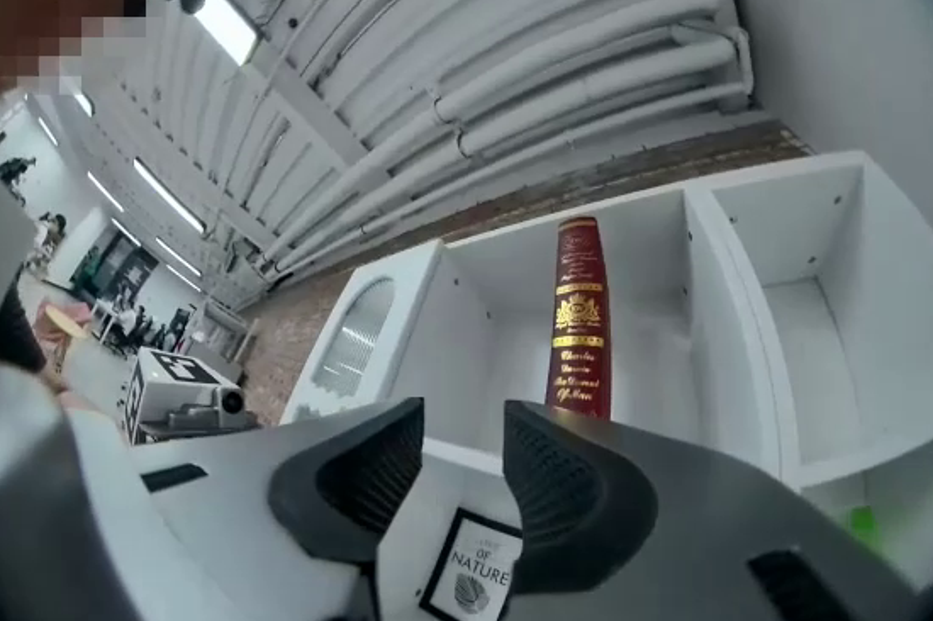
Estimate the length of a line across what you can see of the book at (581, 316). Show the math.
Actual size: about 5.4 cm
Endpoints: (553, 314), (609, 318)
Apparent size = sqrt((609 - 553)^2 + (318 - 314)^2) = 56 px
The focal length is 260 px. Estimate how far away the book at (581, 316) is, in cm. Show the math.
Distance from the camera = focal length * actual size / apparent size = 260 * 5.4 / 56 = 25.1 cm
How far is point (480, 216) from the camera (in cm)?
110.1
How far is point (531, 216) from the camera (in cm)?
90.2
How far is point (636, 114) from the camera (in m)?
0.66
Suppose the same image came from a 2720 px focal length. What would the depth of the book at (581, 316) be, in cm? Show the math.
Distance from the camera = focal length * actual size / apparent size = 2720 * 5.4 / 56 = 262.3 cm
